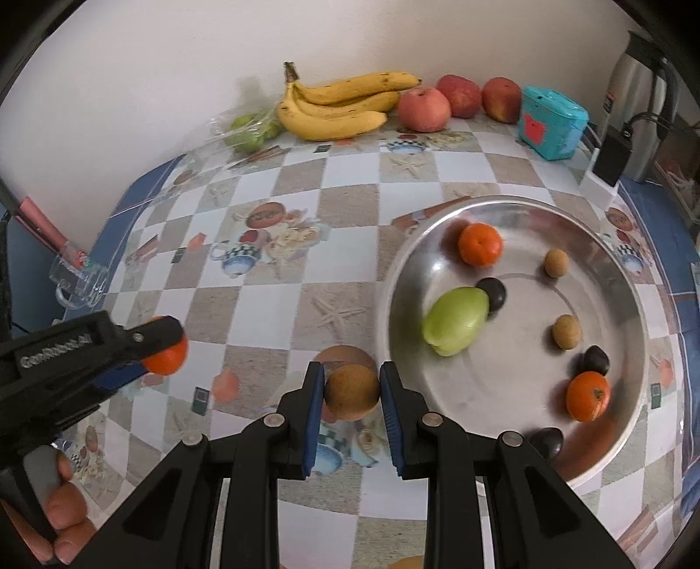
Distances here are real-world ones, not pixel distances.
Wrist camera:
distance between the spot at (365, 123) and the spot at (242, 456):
376 millimetres.
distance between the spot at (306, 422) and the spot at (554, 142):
390 millimetres.
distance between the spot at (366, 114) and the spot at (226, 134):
217 millimetres.
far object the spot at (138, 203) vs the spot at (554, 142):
The spot at (138, 203).
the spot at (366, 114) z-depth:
302 millimetres.
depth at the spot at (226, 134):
330 millimetres.
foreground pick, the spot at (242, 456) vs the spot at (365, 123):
The spot at (242, 456).
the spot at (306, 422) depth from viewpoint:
80 millimetres.
